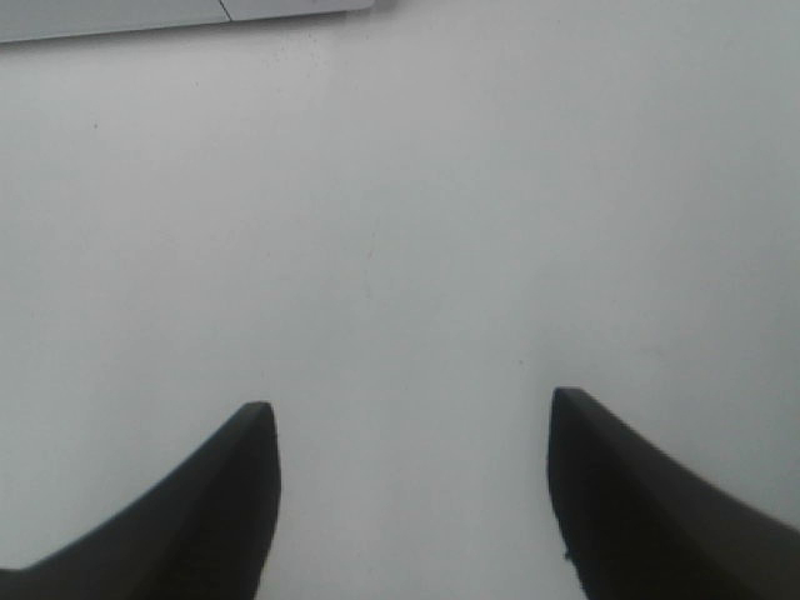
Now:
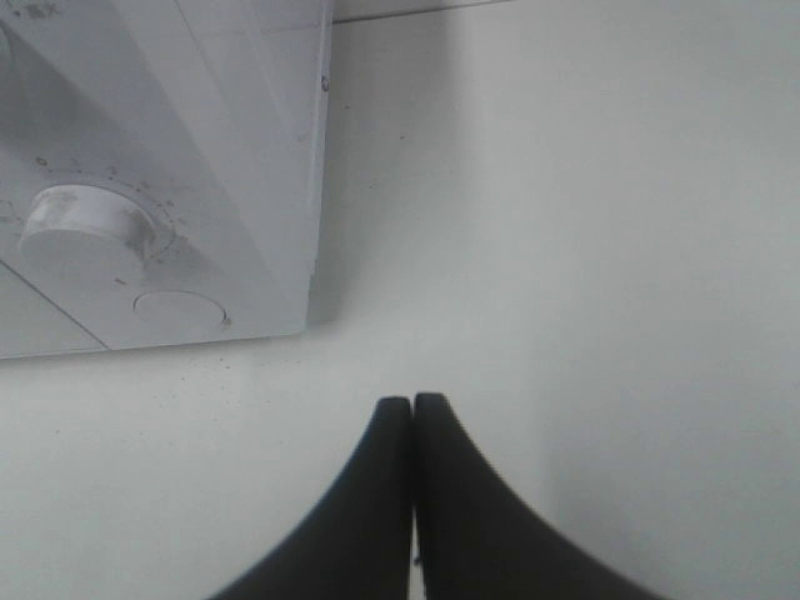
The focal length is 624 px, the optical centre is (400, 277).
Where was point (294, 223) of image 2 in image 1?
out of view
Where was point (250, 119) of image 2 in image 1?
out of view
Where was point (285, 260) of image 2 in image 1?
out of view
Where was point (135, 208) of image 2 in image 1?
out of view
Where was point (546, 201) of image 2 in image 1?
out of view
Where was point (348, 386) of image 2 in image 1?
[405, 51]
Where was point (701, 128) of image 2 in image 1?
out of view
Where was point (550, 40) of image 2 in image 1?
out of view
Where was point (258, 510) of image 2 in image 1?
[344, 125]
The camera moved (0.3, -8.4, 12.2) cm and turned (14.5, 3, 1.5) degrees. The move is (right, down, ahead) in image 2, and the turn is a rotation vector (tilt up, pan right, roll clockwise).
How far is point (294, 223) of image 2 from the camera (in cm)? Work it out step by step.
In image 1: out of view, so can't triangulate
Depth by eye ≈ 26.8 cm
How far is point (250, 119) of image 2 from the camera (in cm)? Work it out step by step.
In image 1: out of view, so can't triangulate
Depth by eye ≈ 21.7 cm
